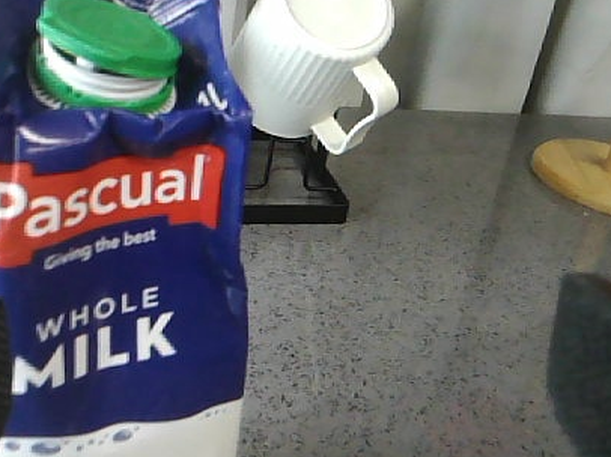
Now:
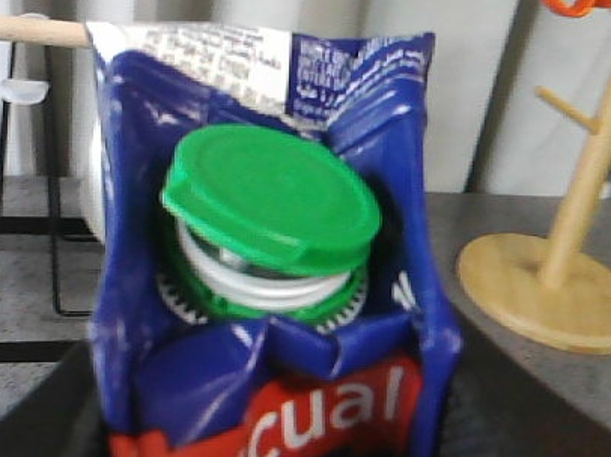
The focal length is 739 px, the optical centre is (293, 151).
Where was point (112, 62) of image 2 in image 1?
moved
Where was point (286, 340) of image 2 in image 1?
moved
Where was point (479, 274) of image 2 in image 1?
[552, 167]
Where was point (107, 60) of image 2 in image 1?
moved
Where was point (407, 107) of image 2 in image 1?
moved
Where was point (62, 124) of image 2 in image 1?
hidden
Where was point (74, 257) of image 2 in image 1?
hidden
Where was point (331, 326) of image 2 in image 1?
moved
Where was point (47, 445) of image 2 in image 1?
on the gripper
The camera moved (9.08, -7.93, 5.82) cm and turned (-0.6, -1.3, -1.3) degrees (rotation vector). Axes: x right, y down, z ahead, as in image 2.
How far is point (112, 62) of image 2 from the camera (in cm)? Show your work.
In image 1: it moved, so can't triangulate
Estimated depth: about 9.8 cm
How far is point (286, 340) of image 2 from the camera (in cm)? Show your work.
In image 1: it moved, so can't triangulate
Estimated depth: about 8.1 cm
